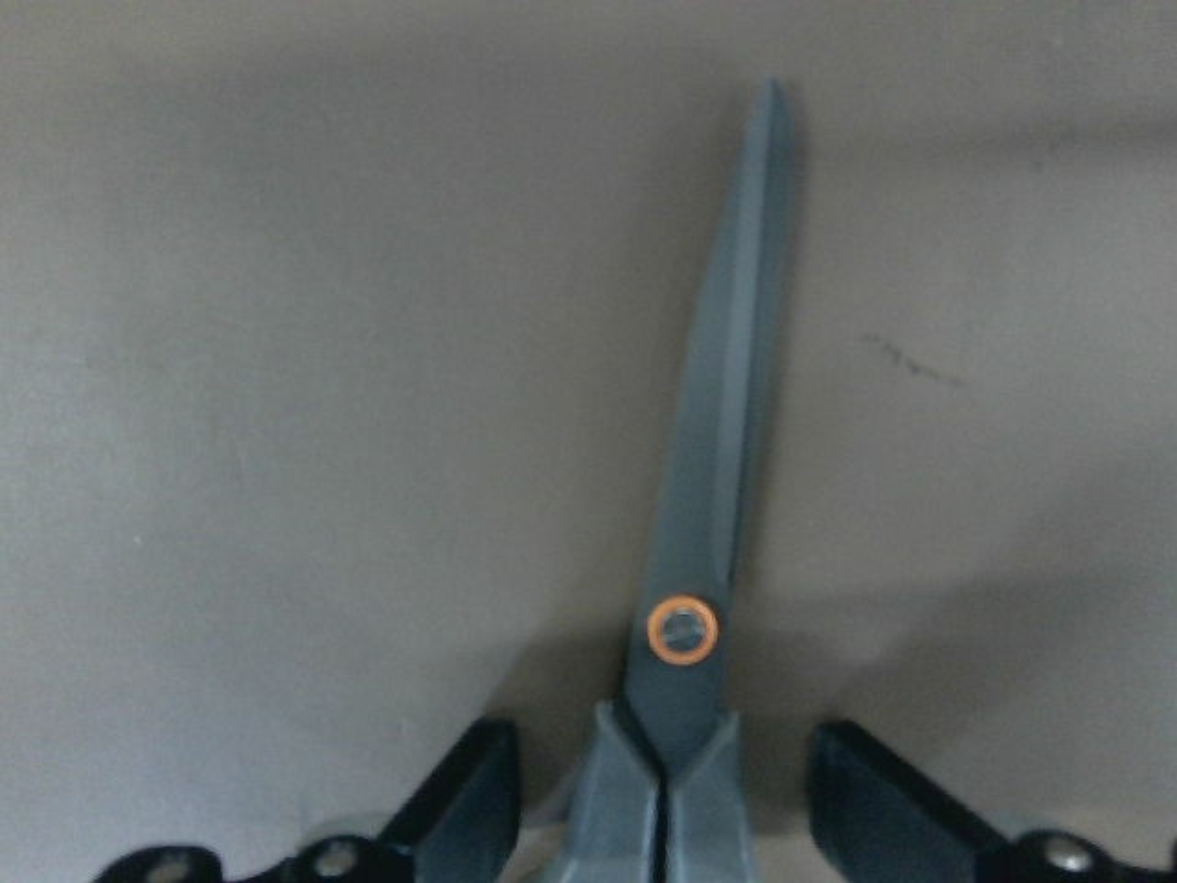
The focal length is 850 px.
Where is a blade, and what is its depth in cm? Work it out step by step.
Location: (672, 699)
Edge pixels: (662, 761), (762, 93)
Size in the image = √((762 − 662)² + (761 − 93)²) = 675 px
Actual size ≈ 10.4 cm
Distance = focal length × actual size / size in the image = 850 × 10.4 / 675 = 13.1 cm
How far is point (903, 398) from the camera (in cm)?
13.3
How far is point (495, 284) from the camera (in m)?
0.13
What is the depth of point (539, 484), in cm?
13.6
